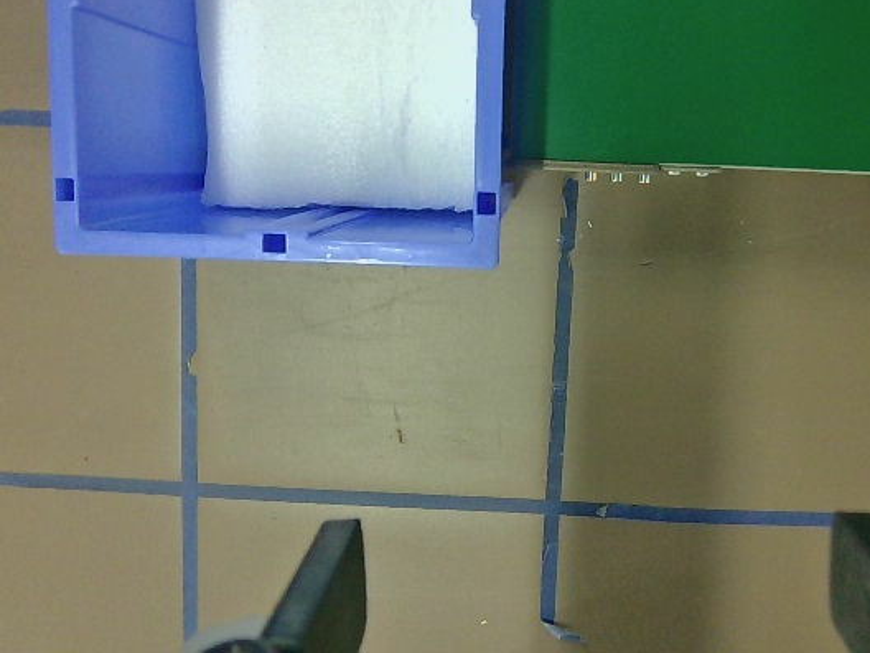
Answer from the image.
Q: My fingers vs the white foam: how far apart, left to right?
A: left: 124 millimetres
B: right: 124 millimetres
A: A
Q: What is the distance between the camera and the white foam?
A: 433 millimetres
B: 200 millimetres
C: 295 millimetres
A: A
